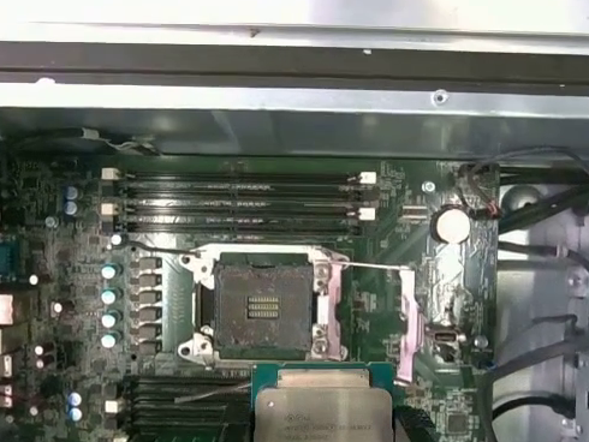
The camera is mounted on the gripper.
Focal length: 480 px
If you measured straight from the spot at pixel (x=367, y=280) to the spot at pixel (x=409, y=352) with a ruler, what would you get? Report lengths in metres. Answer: 0.064 m.
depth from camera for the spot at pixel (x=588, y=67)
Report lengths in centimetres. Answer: 14.3 cm.
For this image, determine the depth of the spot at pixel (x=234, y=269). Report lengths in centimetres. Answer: 28.8 cm.
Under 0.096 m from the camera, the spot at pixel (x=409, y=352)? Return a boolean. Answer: False
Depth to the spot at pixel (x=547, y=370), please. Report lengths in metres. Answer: 0.307 m.
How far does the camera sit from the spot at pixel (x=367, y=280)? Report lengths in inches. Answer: 11.5 in.
